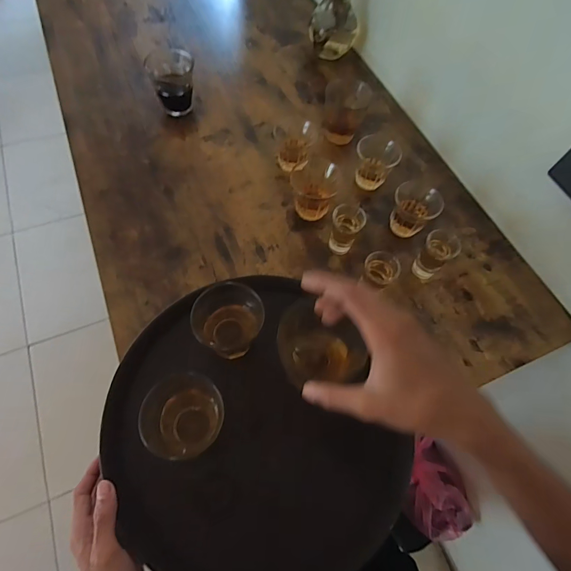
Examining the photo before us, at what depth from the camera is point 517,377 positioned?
0.907m

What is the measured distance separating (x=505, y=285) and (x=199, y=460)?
482 millimetres

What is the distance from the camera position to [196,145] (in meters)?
0.625

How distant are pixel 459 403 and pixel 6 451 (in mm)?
1674

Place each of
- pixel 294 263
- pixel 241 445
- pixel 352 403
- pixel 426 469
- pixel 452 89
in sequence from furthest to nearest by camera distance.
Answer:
pixel 426 469 > pixel 452 89 > pixel 294 263 > pixel 241 445 > pixel 352 403

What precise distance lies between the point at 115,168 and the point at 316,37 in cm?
48.1

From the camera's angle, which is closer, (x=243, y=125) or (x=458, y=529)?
(x=243, y=125)

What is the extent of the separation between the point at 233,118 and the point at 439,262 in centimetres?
44.1

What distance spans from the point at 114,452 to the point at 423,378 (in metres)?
0.333

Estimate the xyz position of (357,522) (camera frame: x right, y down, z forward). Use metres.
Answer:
(0.072, 0.238, 0.362)

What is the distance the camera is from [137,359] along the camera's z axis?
432 millimetres

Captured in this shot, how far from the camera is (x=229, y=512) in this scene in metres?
0.376

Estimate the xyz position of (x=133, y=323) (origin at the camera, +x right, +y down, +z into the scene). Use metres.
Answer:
(-0.197, 0.049, 0.467)

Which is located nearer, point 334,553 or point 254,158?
point 334,553

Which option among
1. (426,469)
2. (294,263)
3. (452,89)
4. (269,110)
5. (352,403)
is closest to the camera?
(352,403)

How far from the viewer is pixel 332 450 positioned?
389 mm

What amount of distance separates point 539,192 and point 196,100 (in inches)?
23.23

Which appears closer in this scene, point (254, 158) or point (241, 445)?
point (241, 445)

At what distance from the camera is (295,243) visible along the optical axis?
0.542 meters

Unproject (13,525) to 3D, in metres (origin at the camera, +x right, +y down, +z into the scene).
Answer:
(-0.921, 0.815, 1.222)

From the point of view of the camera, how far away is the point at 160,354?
44.3cm

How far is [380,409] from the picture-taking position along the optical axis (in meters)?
0.267

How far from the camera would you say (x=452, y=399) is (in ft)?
0.823
